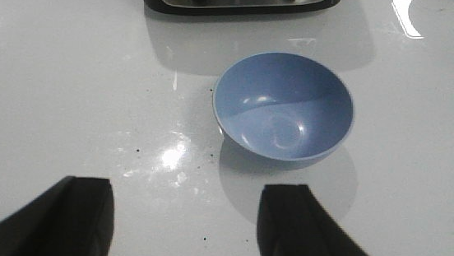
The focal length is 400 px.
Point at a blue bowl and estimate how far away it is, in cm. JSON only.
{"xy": [281, 104], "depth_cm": 45.0}
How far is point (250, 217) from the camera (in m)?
0.38
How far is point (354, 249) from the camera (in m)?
0.09
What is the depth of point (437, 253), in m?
0.35
